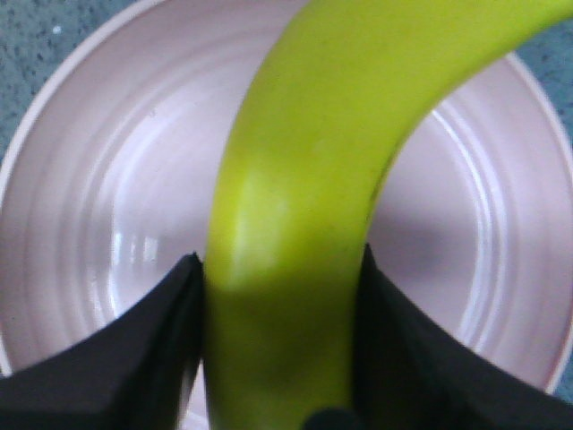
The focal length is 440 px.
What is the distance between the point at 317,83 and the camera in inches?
3.67

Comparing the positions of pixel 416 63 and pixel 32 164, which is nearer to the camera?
pixel 416 63

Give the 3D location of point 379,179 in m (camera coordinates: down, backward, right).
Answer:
(-0.004, -0.102, 0.021)

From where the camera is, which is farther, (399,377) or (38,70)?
(38,70)

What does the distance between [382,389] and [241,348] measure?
0.032 m

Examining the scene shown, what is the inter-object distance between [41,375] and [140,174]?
95mm

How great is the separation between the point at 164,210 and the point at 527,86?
0.127 m

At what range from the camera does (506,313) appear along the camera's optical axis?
161 millimetres

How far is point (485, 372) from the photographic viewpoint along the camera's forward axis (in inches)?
2.93

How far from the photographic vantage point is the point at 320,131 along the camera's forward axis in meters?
0.093

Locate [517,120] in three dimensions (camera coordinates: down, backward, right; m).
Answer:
(-0.024, -0.145, 0.075)

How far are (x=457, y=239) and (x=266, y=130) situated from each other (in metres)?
0.101

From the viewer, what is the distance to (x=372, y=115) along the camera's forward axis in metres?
0.096

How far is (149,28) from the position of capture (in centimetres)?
13.2

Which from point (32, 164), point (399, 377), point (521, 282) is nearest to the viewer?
point (399, 377)

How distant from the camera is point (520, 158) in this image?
0.490ft

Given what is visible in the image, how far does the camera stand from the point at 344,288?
0.338 ft

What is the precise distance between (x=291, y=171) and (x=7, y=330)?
0.363 feet

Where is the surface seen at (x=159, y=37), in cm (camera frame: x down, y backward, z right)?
(-4.8, -13.5, -3.9)

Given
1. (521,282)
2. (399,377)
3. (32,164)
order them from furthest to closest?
(521,282) → (32,164) → (399,377)

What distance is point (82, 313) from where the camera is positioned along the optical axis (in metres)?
0.154

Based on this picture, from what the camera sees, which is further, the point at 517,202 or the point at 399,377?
the point at 517,202

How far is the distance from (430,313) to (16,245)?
14.5 centimetres
